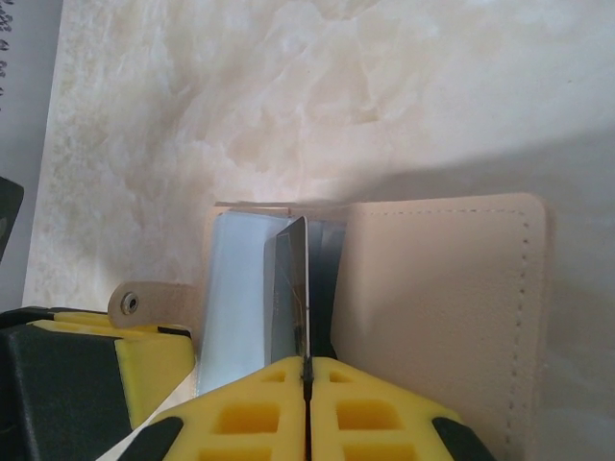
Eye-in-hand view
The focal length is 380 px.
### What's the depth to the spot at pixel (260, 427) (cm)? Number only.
7.2

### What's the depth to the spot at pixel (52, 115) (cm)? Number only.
44.2

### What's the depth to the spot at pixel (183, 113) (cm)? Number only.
22.2

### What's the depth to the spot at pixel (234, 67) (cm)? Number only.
18.9

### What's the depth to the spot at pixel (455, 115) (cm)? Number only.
11.0

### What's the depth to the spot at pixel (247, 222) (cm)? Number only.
15.8

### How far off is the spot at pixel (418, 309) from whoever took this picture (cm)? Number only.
8.4

